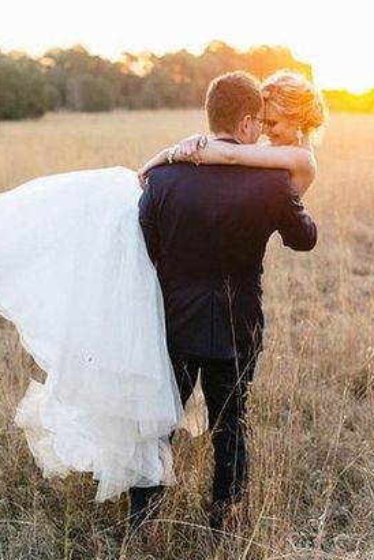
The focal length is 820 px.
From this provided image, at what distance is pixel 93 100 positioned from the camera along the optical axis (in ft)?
114

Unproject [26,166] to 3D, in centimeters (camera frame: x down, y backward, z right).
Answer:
(-166, -1184, -235)

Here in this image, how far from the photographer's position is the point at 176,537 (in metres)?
3.19

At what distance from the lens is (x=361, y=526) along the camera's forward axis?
10.9 feet

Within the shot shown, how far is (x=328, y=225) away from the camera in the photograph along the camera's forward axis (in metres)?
9.29

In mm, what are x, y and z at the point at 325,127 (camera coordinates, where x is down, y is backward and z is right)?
(-611, -3224, 554)

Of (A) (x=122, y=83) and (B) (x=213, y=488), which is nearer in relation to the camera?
(B) (x=213, y=488)

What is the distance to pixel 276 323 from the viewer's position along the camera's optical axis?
5664 mm

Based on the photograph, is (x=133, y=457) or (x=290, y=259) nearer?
(x=133, y=457)

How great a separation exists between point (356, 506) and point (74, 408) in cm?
127

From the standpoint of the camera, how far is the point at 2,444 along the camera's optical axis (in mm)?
3776

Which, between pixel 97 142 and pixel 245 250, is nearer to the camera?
pixel 245 250

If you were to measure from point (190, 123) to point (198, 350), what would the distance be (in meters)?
24.2

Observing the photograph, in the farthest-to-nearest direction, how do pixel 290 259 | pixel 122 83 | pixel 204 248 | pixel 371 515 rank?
pixel 122 83, pixel 290 259, pixel 371 515, pixel 204 248

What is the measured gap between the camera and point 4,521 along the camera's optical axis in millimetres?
3197

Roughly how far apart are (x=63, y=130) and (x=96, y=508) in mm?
18583

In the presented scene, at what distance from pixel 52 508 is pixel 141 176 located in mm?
1404

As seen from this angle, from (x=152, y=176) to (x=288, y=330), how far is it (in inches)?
105

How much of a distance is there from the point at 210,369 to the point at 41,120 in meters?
25.9

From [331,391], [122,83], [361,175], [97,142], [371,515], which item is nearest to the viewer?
[371,515]

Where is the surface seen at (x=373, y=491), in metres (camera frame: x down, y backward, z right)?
(0.89, -3.53, 0.79)

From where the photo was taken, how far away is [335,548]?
3117 millimetres

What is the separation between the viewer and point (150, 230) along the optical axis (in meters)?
2.93
